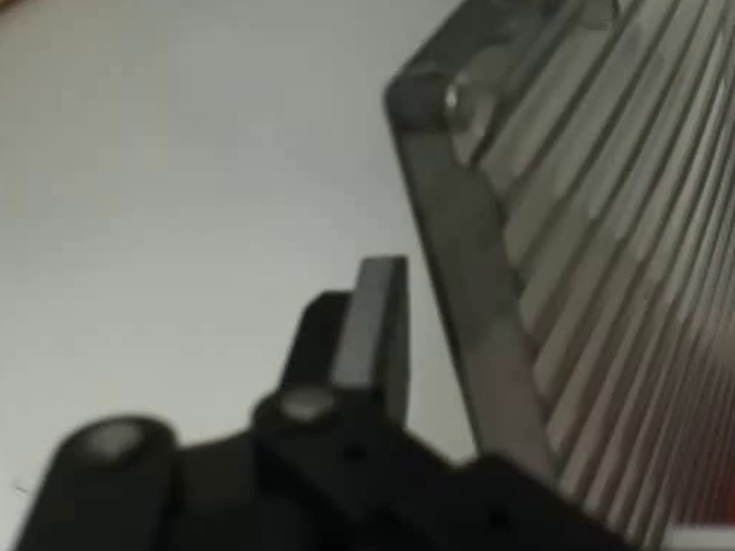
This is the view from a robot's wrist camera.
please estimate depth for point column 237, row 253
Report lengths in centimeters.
Approximately 85.8 centimeters.
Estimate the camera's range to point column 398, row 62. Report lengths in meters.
Approximately 1.093 meters.
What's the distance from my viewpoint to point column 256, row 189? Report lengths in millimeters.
Approximately 925 millimeters.
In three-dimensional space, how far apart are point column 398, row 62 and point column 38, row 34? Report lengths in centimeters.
Approximately 37.6 centimeters.
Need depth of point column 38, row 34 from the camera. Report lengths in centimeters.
Approximately 114.6 centimeters.
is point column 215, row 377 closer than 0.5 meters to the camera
No.
